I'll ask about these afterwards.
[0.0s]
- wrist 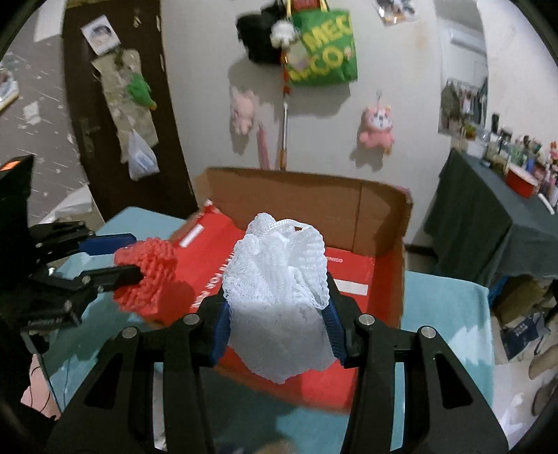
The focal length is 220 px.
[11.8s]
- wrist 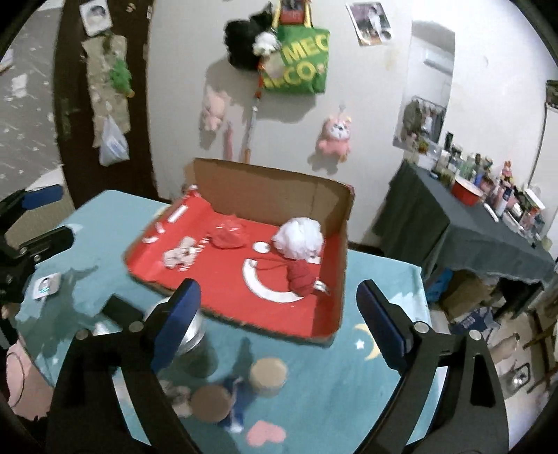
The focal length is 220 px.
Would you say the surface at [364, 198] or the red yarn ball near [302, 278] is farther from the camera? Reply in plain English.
Ranking the surface at [364, 198] and the red yarn ball near [302, 278] by depth, the farther comes out as the surface at [364, 198].
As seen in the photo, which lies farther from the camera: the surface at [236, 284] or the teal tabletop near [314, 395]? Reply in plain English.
As for the surface at [236, 284] and the teal tabletop near [314, 395], the farther away is the surface at [236, 284].
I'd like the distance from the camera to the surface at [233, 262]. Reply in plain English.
The range from the camera to the surface at [233, 262] is 39.0 cm.
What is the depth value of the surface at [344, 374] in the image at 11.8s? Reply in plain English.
The surface at [344, 374] in the image at 11.8s lies at roughly 23.6 cm from the camera.
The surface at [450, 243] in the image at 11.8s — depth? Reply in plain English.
The surface at [450, 243] in the image at 11.8s sits 56.7 cm from the camera.
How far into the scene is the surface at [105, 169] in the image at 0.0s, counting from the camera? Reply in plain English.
The range from the camera to the surface at [105, 169] in the image at 0.0s is 95.7 cm.
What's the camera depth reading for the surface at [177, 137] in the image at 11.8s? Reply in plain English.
Relative to the camera, the surface at [177, 137] in the image at 11.8s sits at a depth of 137.6 cm.
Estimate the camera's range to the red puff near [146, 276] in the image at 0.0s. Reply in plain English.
Looking through the camera, the red puff near [146, 276] in the image at 0.0s is about 14.7 cm away.
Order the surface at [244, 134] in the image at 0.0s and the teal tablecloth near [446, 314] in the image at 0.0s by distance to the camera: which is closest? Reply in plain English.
The nearer to the camera, of the surface at [244, 134] in the image at 0.0s and the teal tablecloth near [446, 314] in the image at 0.0s, is the teal tablecloth near [446, 314] in the image at 0.0s.
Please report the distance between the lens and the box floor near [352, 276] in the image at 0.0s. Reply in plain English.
The distance from the camera to the box floor near [352, 276] in the image at 0.0s is 31.8 cm.
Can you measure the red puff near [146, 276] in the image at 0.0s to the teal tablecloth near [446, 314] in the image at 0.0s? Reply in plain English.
The vector from the red puff near [146, 276] in the image at 0.0s to the teal tablecloth near [446, 314] in the image at 0.0s has a length of 38.4 cm.
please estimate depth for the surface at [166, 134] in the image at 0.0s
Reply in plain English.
The distance from the camera to the surface at [166, 134] in the image at 0.0s comes out to 135.3 cm.
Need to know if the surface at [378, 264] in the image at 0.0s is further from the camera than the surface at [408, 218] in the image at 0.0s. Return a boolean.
True
